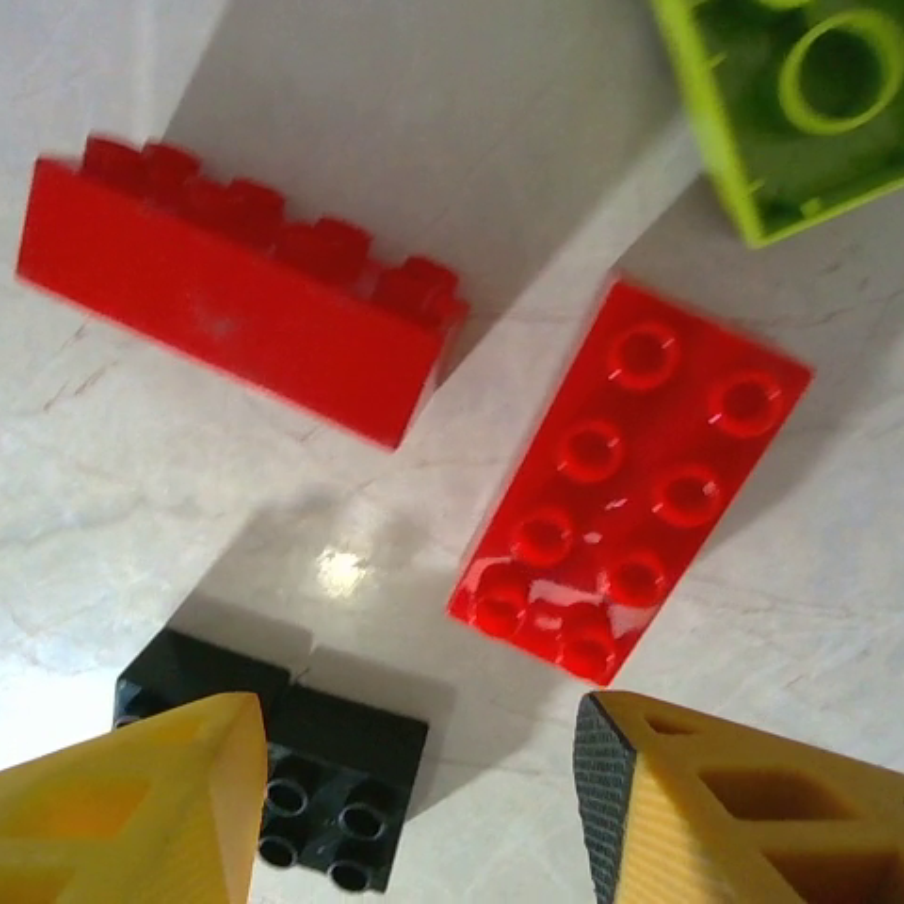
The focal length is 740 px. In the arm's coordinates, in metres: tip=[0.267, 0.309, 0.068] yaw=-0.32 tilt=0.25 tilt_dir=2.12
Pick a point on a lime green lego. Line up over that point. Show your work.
Lime green lego: pixel (844, 104)
Spot straight below the gripper: (460, 595)
Error right in the image ≈ 0.049 m
Error up in the image ≈ 0.074 m
Image right, in the arm's axes = (cos(yaw), sin(yaw)) = (cos(-0.32), sin(-0.32)) = (0.949, -0.315)
Image up, in the arm's axes = (-sin(yaw), cos(yaw)) = (0.315, 0.949)
Move = error right · image right + error up · image up = 0.049 · (0.949, -0.315) + 0.074 · (0.315, 0.949) = (0.070, 0.055) m
Goal = tip + move = (0.267, 0.309) + (0.070, 0.055) = (0.337, 0.364) m
Distance to move = √(0.070² + 0.055²) = 0.089 m
Lined up before the move (within 0.02 m)? 0.089 ≥ 0.02, so no
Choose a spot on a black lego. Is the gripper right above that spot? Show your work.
Black lego: pixel (315, 782)
Spot straight below the gripper: (460, 595)
Error right in the image ≈ -0.030 m
Error up in the image ≈ -0.047 m
Image right, in the arm's axes = (cos(yaw), sin(yaw)) = (cos(-0.32), sin(-0.32)) = (0.949, -0.315)
Image up, in the arm's axes = (-sin(yaw), cos(yaw)) = (0.315, 0.949)
Move = error right · image right + error up · image up = -0.030 · (0.949, -0.315) + (-0.047) · (0.315, 0.949) = (-0.043, -0.035) m
Goal = tip + move = (0.267, 0.309) + (-0.043, -0.035) = (0.224, 0.274) m
Distance to move = √((-0.043)² + (-0.035)²) = 0.055 m
Lined up (within 0.02 m)? 0.055 ≥ 0.02, so no
